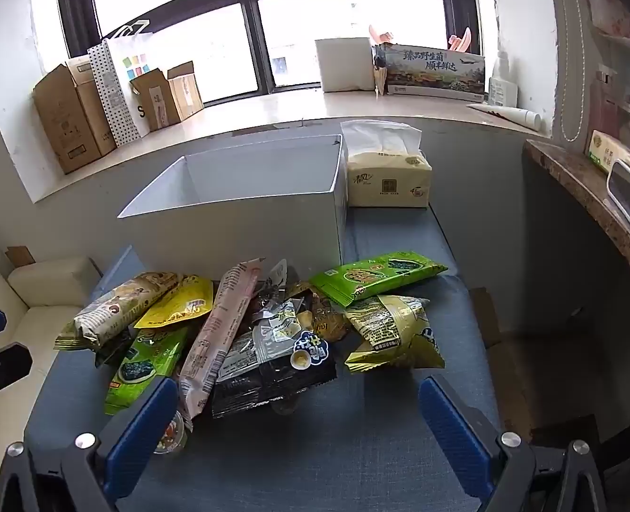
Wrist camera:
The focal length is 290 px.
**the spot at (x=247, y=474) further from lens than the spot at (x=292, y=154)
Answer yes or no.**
no

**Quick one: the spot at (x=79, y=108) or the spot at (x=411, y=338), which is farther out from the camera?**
spot at (x=79, y=108)

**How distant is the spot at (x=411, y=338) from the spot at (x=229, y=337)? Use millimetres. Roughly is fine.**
160

